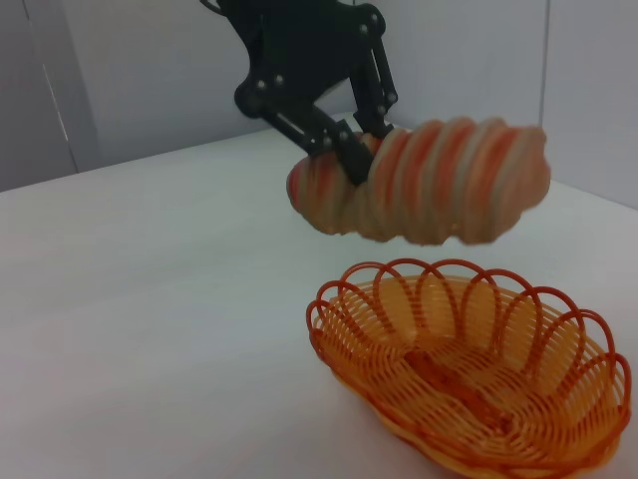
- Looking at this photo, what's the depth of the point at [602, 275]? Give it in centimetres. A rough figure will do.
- 47 centimetres.
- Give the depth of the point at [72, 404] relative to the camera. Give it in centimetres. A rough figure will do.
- 40 centimetres.
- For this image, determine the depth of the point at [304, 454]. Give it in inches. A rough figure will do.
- 13 inches.
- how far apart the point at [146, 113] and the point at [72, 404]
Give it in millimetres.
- 583 millimetres.
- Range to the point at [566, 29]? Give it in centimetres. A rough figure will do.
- 58 centimetres.
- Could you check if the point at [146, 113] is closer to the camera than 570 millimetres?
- No.
